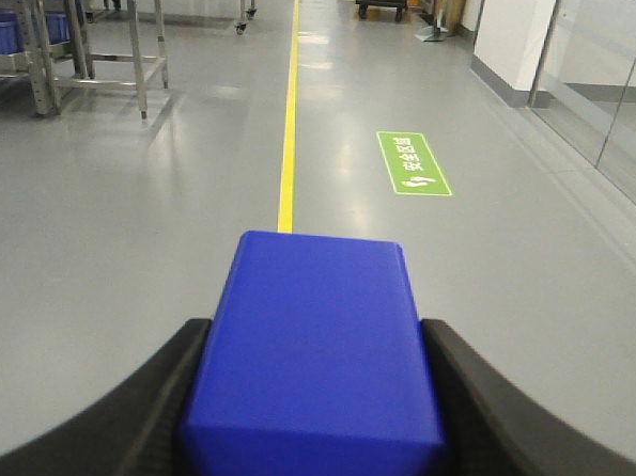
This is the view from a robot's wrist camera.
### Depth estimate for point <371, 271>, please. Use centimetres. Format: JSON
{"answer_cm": 14.0}

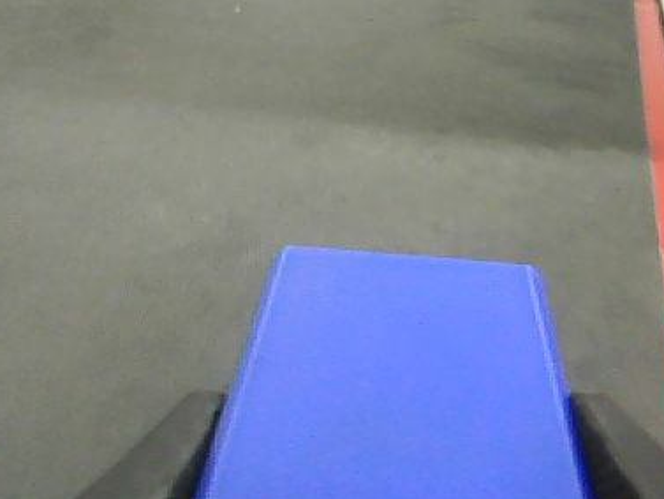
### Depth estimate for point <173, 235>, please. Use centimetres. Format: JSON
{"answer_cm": 60.3}

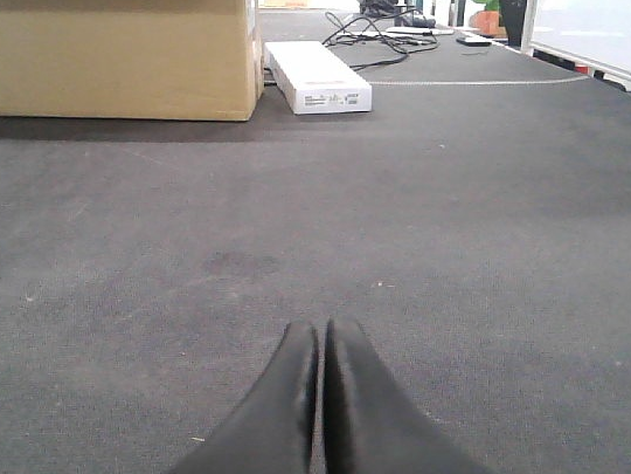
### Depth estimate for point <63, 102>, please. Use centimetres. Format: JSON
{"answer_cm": 95.0}

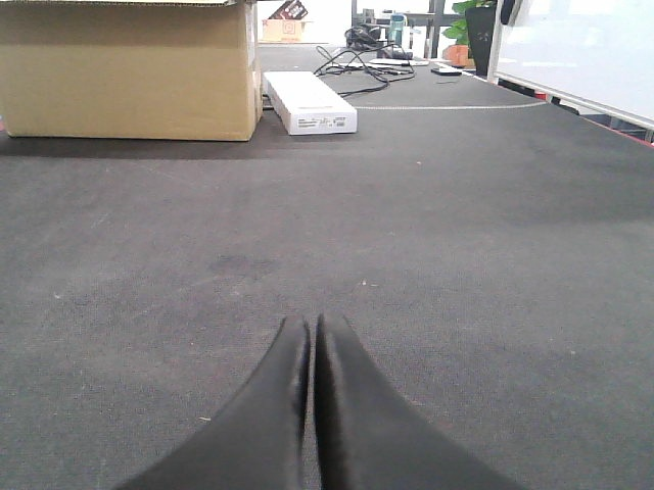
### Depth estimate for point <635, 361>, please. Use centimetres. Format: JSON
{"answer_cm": 38.6}

